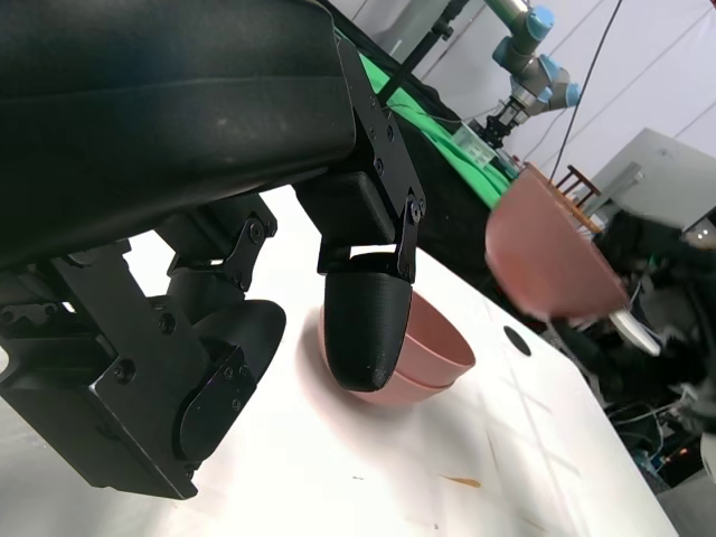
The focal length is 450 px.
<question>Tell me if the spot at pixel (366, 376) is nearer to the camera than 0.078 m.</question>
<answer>No</answer>
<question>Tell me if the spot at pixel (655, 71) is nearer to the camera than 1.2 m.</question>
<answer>No</answer>
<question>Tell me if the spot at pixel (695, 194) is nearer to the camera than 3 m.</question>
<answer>Yes</answer>
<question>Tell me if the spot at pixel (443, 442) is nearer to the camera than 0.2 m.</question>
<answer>No</answer>
